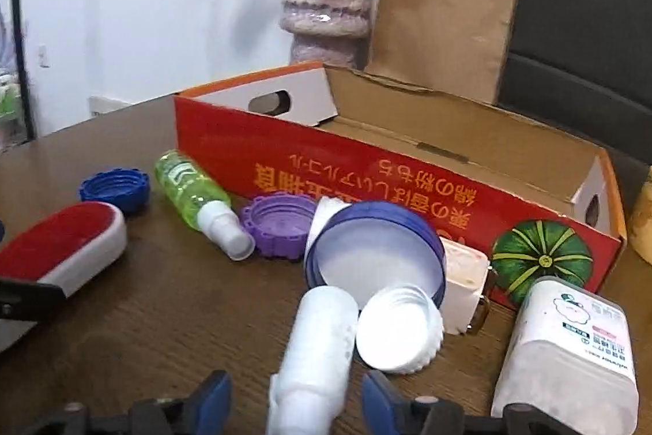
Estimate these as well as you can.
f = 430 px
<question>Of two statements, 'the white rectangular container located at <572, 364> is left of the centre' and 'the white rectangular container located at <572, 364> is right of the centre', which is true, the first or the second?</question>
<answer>the second</answer>
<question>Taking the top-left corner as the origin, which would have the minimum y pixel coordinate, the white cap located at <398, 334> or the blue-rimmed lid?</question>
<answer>the blue-rimmed lid</answer>
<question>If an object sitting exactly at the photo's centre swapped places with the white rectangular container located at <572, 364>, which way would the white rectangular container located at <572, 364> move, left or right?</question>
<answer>left</answer>
